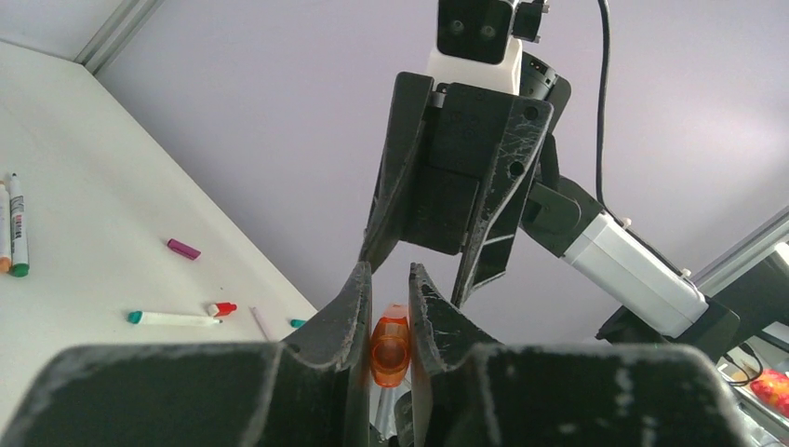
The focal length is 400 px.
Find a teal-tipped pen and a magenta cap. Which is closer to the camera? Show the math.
Teal-tipped pen: at (174, 318), depth ≈ 42.0 cm
Magenta cap: at (183, 249), depth ≈ 51.6 cm
Depths: 42.0 < 51.6
Answer: teal-tipped pen
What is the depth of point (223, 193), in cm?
73.6
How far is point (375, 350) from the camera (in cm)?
11.5
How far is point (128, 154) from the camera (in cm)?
58.7
